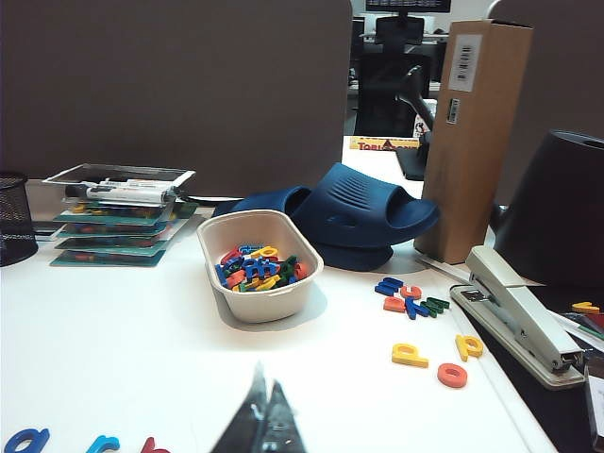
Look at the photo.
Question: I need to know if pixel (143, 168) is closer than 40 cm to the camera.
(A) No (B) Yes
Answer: A

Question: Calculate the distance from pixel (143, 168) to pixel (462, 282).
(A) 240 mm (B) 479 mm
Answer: B

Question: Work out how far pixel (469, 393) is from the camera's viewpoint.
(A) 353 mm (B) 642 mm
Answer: A

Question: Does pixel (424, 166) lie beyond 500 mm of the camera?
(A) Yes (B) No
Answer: A

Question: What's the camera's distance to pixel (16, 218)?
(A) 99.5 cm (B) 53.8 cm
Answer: B

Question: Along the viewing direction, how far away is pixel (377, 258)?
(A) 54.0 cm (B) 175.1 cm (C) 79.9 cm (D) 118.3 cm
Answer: A

